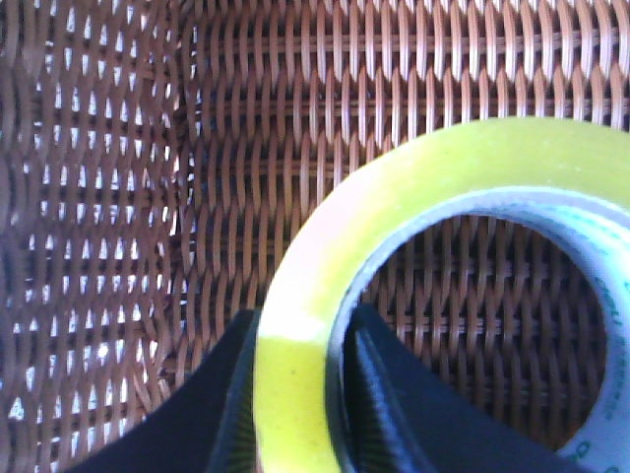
[request] I'd like to know which is nearer the camera: the point at (292, 93) or the point at (19, 203).
[reply] The point at (19, 203)
[request] Find the depth of the point at (562, 395). (in mm)
[reply] 147 mm
[request] Please tell me the depth of the point at (589, 97) as seen from the camera. (in mm)
[reply] 153 mm
[request] Report the depth value at the point at (110, 110). (in mm)
[reply] 154 mm
